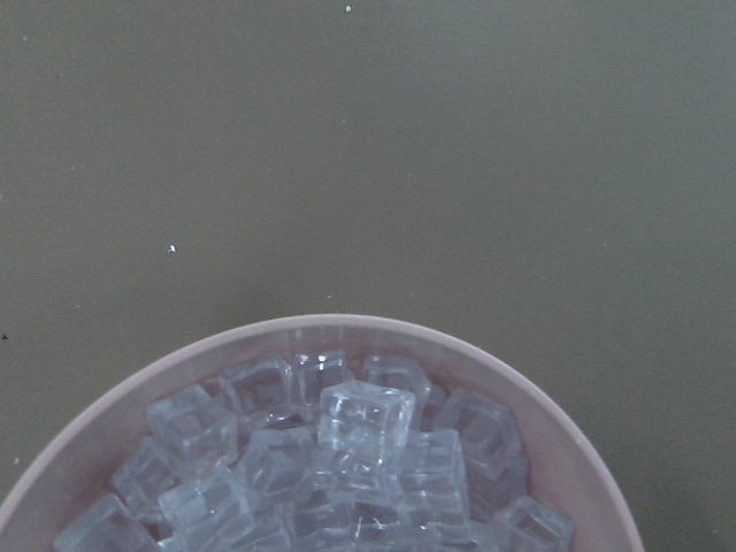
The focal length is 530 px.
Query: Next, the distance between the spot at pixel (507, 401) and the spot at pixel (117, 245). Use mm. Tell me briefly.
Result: They're about 183 mm apart.
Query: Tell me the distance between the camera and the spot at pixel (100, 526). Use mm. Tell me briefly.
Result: I'd estimate 168 mm.
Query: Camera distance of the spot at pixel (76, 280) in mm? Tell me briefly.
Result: 241 mm, roughly.
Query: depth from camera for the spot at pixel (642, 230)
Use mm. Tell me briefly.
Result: Around 277 mm.
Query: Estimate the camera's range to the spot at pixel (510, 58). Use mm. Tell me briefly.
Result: Roughly 280 mm.
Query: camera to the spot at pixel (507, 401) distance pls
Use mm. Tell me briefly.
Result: Around 184 mm.
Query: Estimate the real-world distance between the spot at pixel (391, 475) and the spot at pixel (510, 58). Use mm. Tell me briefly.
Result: Looks like 218 mm.
